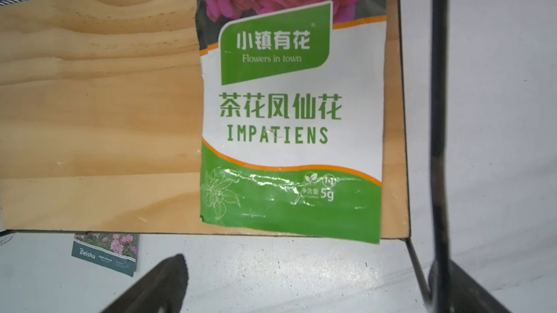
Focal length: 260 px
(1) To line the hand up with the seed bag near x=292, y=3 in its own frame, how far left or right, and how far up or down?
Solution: Shift 10 mm left and 81 mm up.
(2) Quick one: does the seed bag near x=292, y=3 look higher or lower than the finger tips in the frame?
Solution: The seed bag near x=292, y=3 is higher in the frame.
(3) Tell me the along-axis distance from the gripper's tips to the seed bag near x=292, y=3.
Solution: 86 mm ahead.
